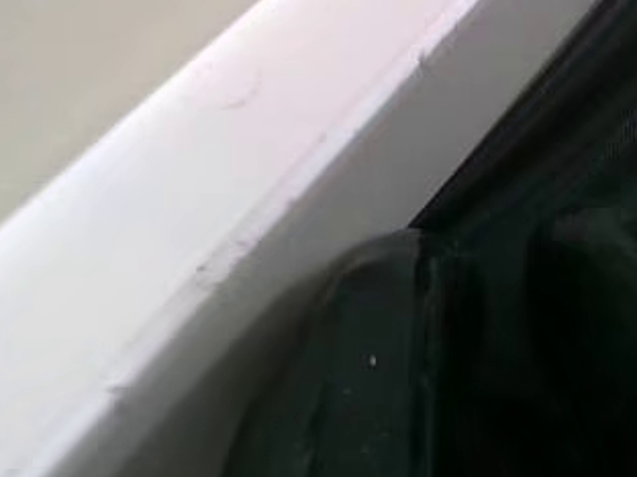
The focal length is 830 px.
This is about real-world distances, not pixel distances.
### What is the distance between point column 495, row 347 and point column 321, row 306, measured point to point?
0.029 m

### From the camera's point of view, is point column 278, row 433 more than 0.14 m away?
No

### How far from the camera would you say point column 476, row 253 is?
0.106 m

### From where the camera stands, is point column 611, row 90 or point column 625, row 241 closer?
Point column 625, row 241

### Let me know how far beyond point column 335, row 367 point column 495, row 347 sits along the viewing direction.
0.026 m

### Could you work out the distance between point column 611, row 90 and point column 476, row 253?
0.042 m

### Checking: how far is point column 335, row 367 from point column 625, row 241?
0.032 m

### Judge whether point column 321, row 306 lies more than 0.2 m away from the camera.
No

